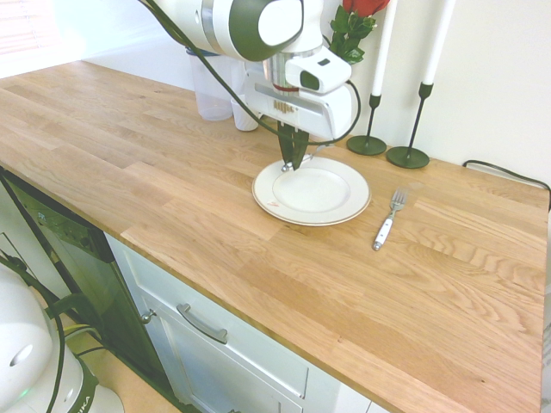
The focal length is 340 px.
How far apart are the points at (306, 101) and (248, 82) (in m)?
0.122
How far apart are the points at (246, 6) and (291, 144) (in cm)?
27.1
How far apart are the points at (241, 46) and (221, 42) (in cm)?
2.8
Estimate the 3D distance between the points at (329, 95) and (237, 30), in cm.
15.5
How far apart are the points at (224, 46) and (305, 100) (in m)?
0.155
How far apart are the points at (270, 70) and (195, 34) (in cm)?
11.5
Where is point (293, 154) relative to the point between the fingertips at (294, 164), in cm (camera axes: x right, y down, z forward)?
-0.5, -1.5, -2.9
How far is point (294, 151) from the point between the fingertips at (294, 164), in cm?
4.2
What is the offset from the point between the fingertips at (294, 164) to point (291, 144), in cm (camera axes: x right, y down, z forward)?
-0.8, -3.2, -3.2
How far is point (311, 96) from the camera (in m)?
0.484
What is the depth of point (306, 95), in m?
0.493
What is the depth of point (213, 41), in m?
0.395
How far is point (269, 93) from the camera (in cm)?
54.6
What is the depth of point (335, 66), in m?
0.458
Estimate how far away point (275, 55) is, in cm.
45.9
